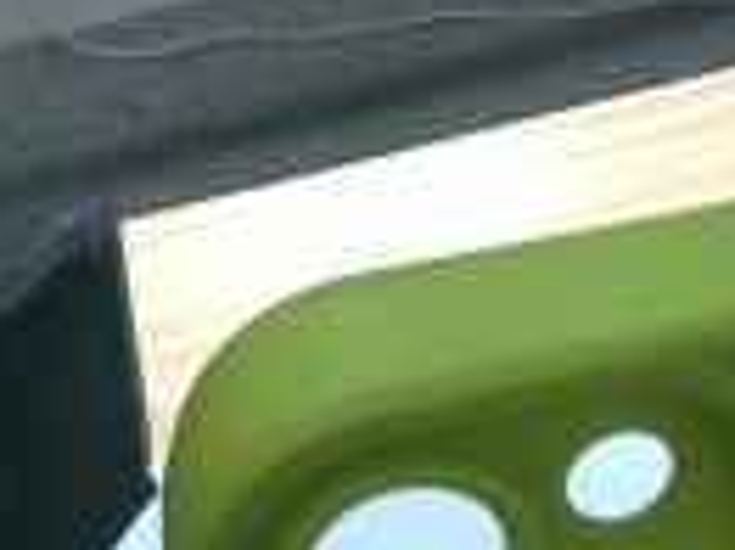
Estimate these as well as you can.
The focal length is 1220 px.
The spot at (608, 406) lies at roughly 7.7 cm from the camera.
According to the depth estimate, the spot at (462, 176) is 33.8 cm from the camera.
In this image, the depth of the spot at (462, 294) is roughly 7.9 cm.
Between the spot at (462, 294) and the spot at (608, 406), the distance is 1.2 cm.
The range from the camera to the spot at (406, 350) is 7.6 cm.
